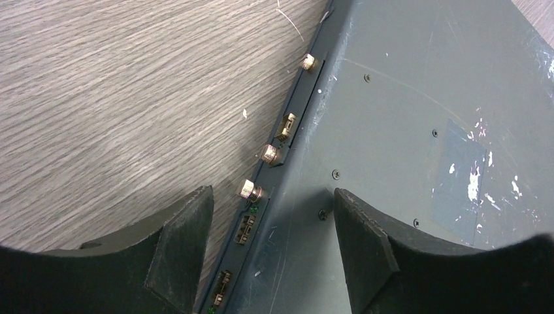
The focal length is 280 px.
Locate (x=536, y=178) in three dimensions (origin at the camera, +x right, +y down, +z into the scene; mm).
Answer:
(240, 18, 257)

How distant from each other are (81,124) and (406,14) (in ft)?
0.73

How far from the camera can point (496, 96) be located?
24.7 centimetres

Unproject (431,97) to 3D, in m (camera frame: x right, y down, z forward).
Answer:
(0.113, -0.045, 0.205)

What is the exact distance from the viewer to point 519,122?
0.26 m

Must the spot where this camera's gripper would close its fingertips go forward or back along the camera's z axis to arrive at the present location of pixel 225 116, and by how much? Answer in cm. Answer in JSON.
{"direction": "forward", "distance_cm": 2.7}

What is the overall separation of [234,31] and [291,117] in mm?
79

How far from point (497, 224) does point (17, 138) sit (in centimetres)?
31.5

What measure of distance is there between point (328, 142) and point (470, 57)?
0.571 ft

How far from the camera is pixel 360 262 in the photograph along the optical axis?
102mm

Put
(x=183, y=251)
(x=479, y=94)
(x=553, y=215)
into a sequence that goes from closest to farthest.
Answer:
(x=183, y=251), (x=479, y=94), (x=553, y=215)

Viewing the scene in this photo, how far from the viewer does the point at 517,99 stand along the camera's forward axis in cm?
26.2

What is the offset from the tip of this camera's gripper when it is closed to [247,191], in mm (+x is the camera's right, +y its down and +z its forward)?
(-12, -1, -5)

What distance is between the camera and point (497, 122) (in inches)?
9.50

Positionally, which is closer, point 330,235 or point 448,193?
point 330,235

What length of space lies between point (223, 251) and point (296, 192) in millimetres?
54

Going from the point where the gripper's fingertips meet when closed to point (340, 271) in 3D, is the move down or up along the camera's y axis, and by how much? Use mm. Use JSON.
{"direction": "down", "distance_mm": 42}

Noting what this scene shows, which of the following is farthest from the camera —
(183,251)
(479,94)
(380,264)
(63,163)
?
(479,94)

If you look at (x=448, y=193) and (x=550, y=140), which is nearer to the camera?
(x=448, y=193)

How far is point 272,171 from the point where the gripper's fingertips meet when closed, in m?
0.01

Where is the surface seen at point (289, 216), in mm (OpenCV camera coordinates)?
(6, 29, 142)

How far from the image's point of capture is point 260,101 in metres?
0.19

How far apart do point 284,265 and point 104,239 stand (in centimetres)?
8.4

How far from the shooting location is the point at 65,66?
0.469ft

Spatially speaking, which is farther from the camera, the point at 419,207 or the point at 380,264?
the point at 419,207

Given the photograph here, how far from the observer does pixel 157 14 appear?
0.550ft

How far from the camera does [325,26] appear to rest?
19.6 cm
